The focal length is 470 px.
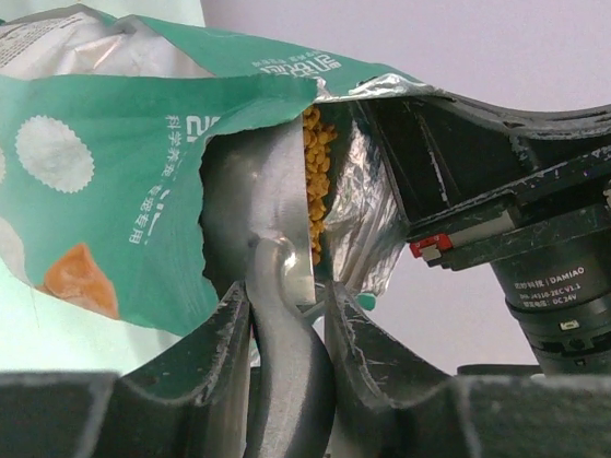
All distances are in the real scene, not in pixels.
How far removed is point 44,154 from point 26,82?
0.039 m

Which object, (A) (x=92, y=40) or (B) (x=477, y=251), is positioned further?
(A) (x=92, y=40)

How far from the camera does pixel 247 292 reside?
0.131m

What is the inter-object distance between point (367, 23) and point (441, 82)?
0.506ft

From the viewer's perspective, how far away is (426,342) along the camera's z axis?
2.717 feet

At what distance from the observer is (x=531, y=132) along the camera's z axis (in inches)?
7.70

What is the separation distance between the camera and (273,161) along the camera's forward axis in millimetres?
159

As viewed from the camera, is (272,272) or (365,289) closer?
(272,272)

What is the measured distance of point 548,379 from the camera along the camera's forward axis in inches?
1.35

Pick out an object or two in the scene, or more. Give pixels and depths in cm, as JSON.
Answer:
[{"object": "scoop handle", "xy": [280, 363], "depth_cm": 10.8}, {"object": "bag", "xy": [105, 155], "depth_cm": 22.1}]

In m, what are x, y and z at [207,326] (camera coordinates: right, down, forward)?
(-0.022, 0.021, 0.103)

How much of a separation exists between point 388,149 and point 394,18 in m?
0.599

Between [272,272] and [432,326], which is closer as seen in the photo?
[272,272]

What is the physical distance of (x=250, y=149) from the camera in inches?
6.41

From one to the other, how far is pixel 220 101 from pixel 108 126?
0.061 metres

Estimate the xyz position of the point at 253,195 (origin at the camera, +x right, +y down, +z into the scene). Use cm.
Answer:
(-1.8, -1.1, 15.8)

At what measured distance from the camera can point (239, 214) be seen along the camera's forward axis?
15.9 centimetres

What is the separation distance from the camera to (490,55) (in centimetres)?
71.8
